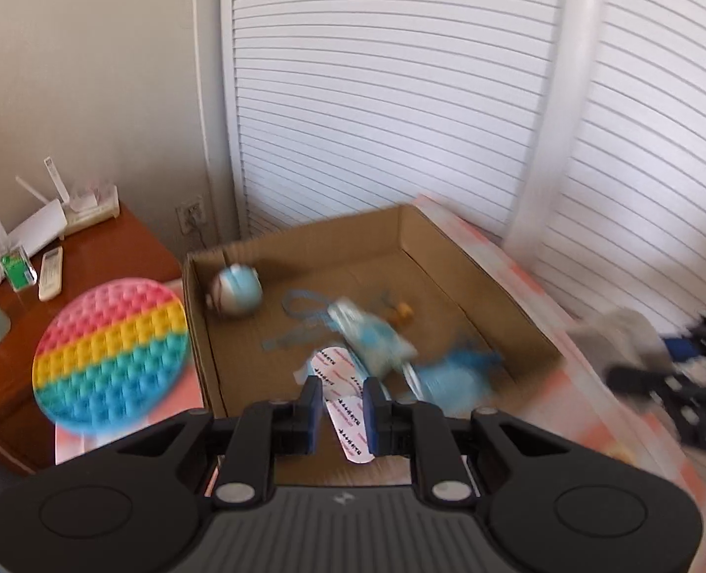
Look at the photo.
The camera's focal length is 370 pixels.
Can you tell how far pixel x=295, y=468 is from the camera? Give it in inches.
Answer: 9.5 inches
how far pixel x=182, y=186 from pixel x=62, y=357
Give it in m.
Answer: 0.688 metres
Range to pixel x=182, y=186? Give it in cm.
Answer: 87.2 centimetres
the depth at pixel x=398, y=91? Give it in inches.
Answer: 20.2 inches
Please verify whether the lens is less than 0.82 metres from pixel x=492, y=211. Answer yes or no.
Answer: yes
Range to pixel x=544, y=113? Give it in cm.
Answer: 35.3 centimetres
